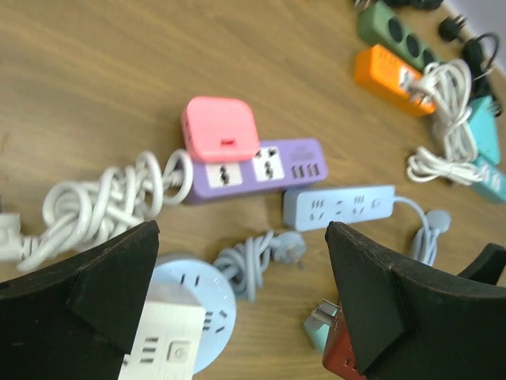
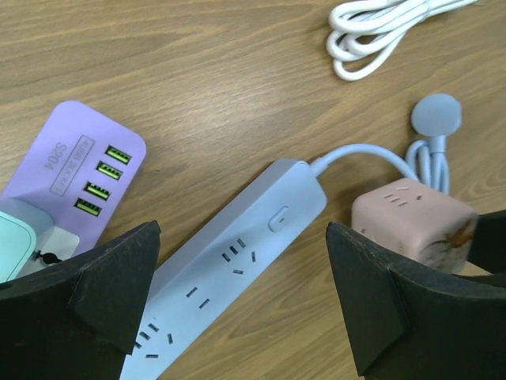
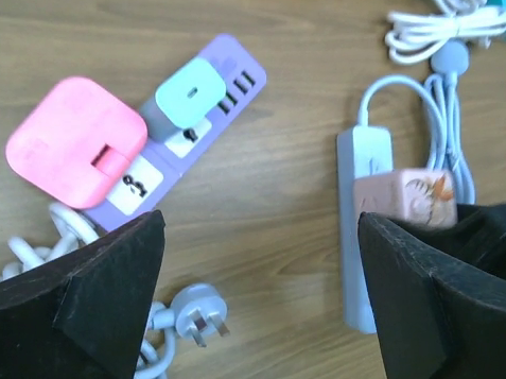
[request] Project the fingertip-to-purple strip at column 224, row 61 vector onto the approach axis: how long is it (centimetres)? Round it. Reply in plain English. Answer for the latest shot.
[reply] The purple strip at column 224, row 61 lies ahead of the gripper tips, along the gripper axis, by 17 cm.
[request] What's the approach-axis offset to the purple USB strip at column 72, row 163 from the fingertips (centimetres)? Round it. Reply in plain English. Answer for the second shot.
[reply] Ignoring sideways offset, the purple USB strip at column 72, row 163 is ahead of the fingertips along the gripper's axis by 3 cm.
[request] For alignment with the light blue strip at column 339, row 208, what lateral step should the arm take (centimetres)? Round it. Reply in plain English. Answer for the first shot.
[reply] Compared with the fingertips, the light blue strip at column 339, row 208 sits off to the side by 11 cm to the right.
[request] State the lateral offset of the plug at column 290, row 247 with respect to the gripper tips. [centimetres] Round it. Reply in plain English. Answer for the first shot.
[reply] Compared with the fingertips, the plug at column 290, row 247 sits off to the side by 4 cm to the right.
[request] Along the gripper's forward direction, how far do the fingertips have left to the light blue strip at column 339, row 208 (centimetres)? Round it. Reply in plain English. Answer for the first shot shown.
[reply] The approach-axis offset between the TCP and the light blue strip at column 339, row 208 is 14 cm.
